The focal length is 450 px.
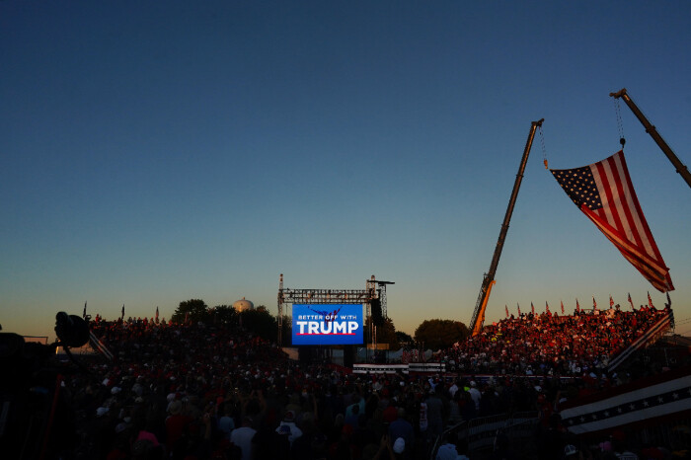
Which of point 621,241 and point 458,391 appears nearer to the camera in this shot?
point 458,391

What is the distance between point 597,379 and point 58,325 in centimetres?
1852

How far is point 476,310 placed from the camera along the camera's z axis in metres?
45.9

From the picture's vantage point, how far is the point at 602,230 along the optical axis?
675 inches

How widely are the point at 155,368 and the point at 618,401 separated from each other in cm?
2304

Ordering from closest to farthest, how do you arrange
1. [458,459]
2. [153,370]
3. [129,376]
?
1. [458,459]
2. [129,376]
3. [153,370]

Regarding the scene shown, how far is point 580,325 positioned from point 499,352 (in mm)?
6673

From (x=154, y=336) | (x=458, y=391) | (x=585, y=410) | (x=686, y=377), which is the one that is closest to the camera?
(x=686, y=377)

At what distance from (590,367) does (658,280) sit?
11.8 metres

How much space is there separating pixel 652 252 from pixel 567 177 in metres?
4.50

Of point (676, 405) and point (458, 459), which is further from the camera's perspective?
point (676, 405)

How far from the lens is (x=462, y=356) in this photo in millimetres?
36219

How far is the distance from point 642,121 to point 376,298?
2713cm

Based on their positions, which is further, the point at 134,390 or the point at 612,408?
the point at 134,390

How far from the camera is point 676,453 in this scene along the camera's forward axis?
6.30 meters

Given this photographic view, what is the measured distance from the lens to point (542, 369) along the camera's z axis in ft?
89.0

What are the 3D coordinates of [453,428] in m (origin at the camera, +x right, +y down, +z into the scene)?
(2.37, 4.37, 9.87)

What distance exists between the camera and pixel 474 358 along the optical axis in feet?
112

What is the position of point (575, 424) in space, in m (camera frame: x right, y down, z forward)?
(5.11, 4.32, 9.95)

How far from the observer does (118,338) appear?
3428cm

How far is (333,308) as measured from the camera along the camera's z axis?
40969 mm

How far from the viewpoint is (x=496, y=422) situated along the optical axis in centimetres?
1220

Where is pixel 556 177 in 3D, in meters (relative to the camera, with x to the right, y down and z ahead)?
(9.05, -2.27, 19.28)
